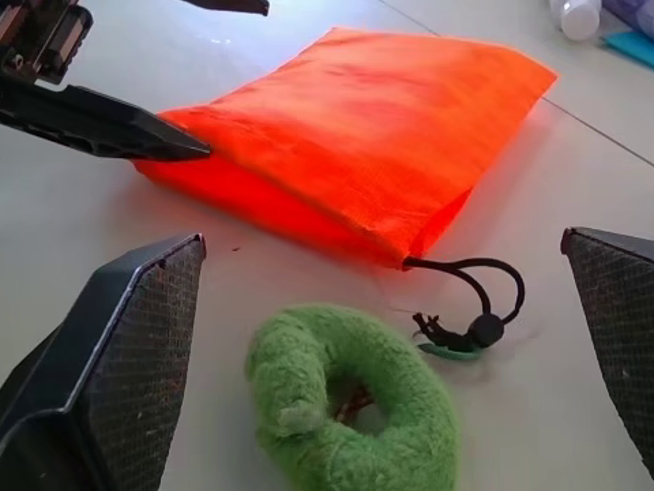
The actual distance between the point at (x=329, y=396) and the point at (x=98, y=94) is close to 13 centimetres.
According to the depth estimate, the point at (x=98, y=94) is 19 centimetres from the camera.
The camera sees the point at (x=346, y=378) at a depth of 16 centimetres.
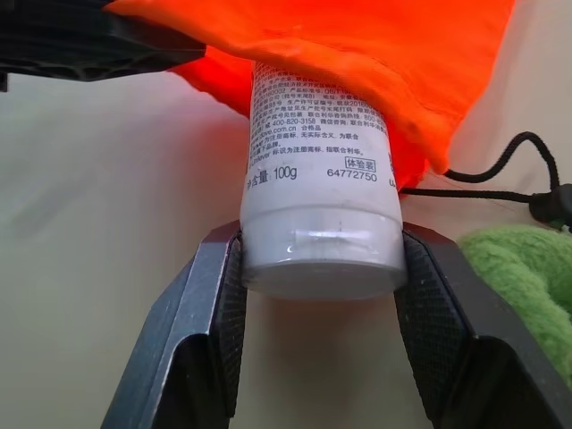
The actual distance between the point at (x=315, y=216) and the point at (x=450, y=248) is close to 3 centimetres.
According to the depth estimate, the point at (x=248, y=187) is 9 centimetres from the camera.
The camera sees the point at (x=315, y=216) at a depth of 7 centimetres.
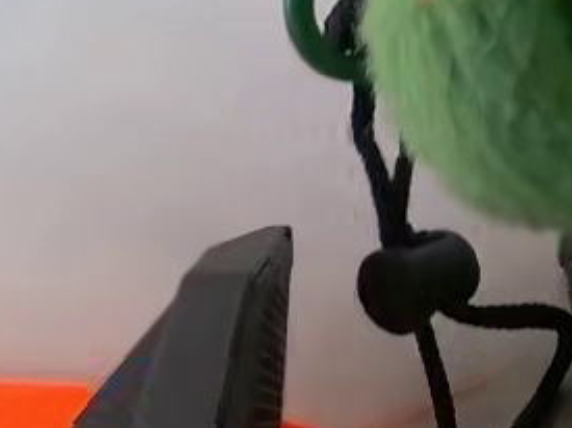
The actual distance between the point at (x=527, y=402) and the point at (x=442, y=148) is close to 5 centimetres.
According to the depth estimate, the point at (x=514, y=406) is 9 centimetres from the camera.
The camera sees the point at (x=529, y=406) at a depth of 9 centimetres.
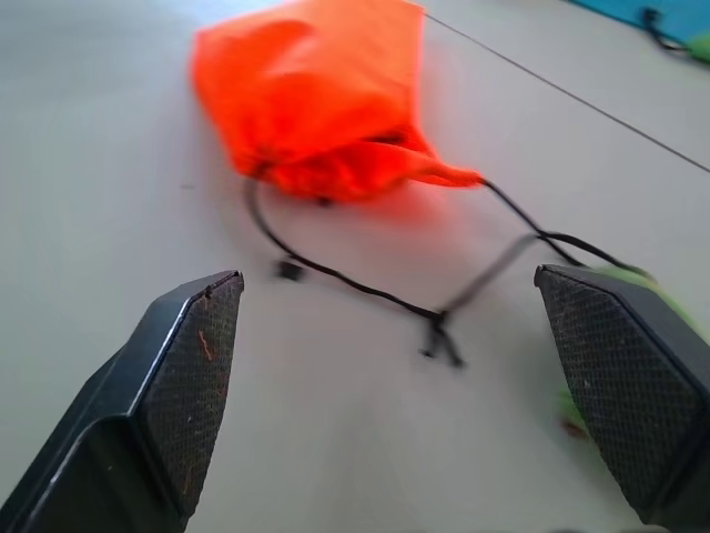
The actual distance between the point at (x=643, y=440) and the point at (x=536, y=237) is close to 13 centimetres.
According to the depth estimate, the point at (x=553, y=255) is 17 centimetres from the camera.
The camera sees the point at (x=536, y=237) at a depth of 18 centimetres.
